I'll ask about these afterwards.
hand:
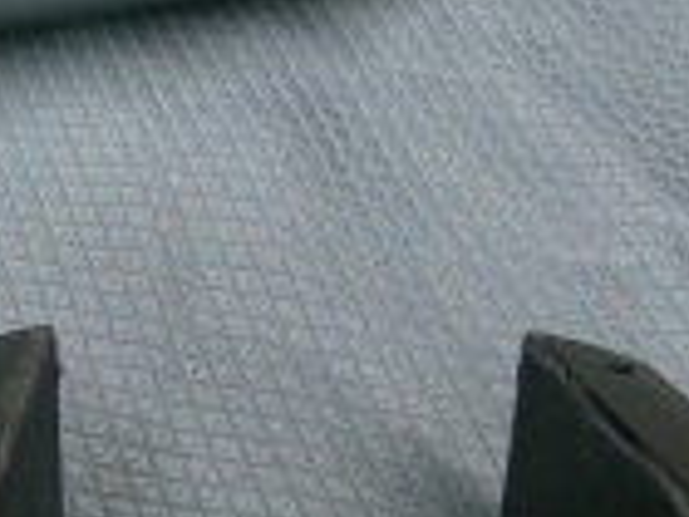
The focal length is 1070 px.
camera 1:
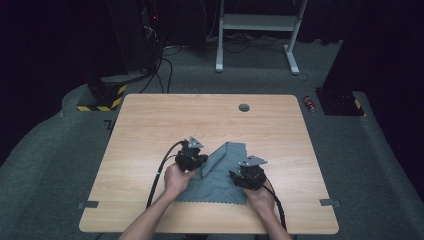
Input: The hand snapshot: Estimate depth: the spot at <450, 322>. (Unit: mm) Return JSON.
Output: {"estimate_mm": 125}
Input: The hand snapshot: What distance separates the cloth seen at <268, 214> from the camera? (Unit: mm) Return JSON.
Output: {"estimate_mm": 131}
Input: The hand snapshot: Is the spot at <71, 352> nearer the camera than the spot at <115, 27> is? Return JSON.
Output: {"estimate": true}
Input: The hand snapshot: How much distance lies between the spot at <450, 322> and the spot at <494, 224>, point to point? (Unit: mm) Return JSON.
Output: {"estimate_mm": 16}
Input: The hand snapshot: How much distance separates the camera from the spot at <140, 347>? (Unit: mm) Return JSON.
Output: {"estimate_mm": 117}
